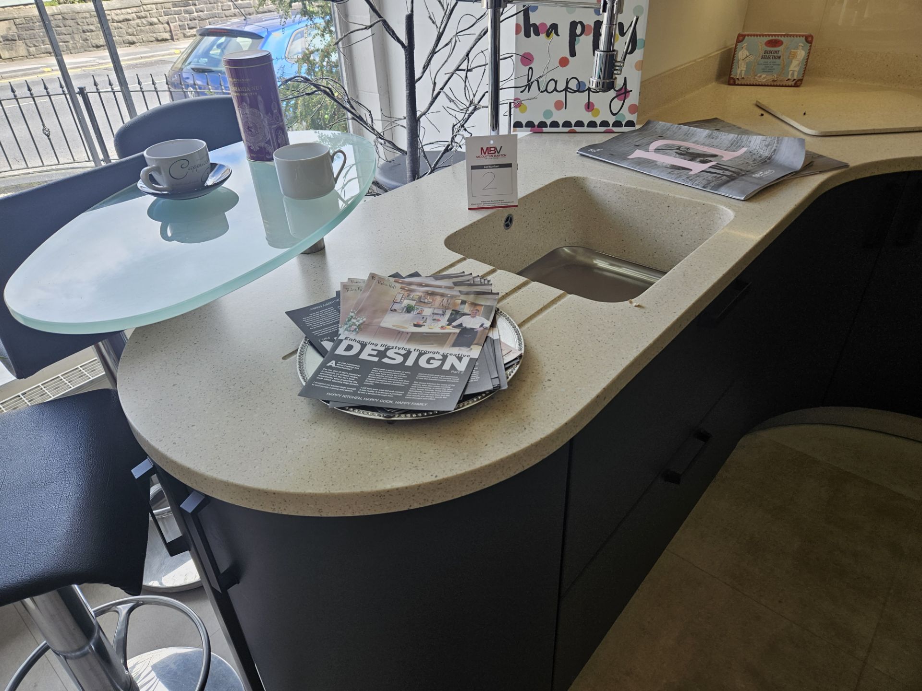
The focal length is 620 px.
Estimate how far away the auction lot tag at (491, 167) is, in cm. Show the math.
Opposite edges: (491, 135), (491, 208)
Physical size ~ 14.1 cm
Size in pixels = 208 - 135 = 73 px
Depth = focal length * physical size / size in pixels = 620 * 14.1 / 73 = 119.8 cm
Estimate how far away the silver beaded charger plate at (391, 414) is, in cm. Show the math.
Opposite edges: (299, 382), (525, 350)
Physical size ~ 28.7 cm
Size in pixels = sqrt((525 - 299)**2 + (382 - 350)**2) = 228 px
Depth = focal length * physical size / size in pixels = 620 * 28.7 / 228 = 78.0 cm
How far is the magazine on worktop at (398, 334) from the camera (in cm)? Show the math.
Opposite edges: (300, 395), (497, 295)
Physical size ~ 27.7 cm
Size in pixels = sqrt((497 - 300)**2 + (395 - 295)**2) = 221 px
Depth = focal length * physical size / size in pixels = 620 * 27.7 / 221 = 77.7 cm
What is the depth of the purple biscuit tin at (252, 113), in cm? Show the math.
Opposite edges: (246, 50), (270, 161)
Physical size ~ 21.3 cm
Size in pixels = sqrt((270 - 246)**2 + (161 - 50)**2) = 114 px
Depth = focal length * physical size / size in pixels = 620 * 21.3 / 114 = 115.8 cm
